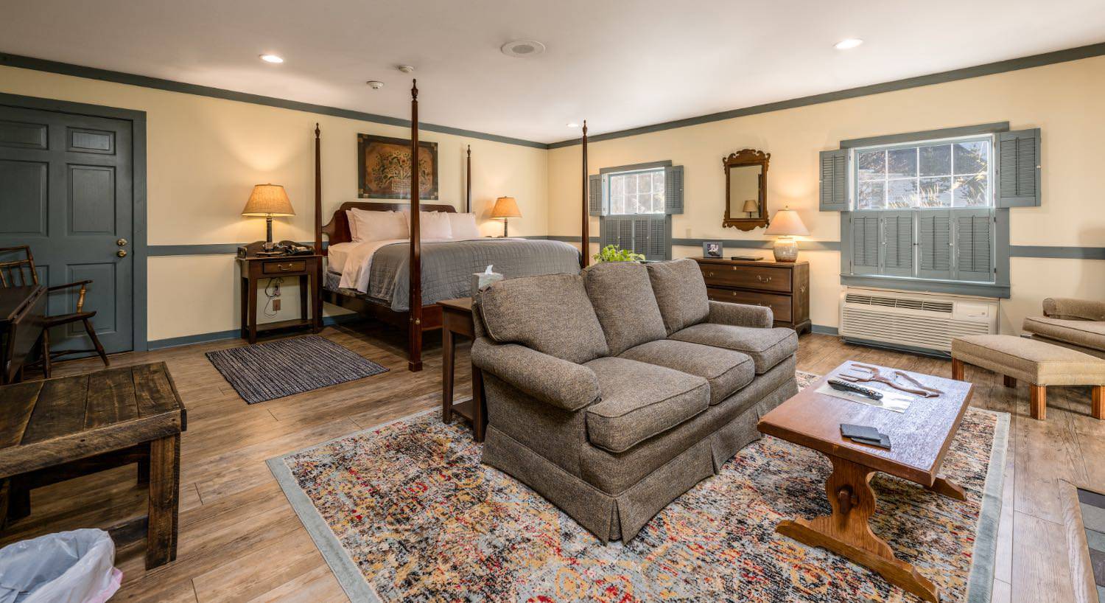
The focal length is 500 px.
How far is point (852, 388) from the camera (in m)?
2.19
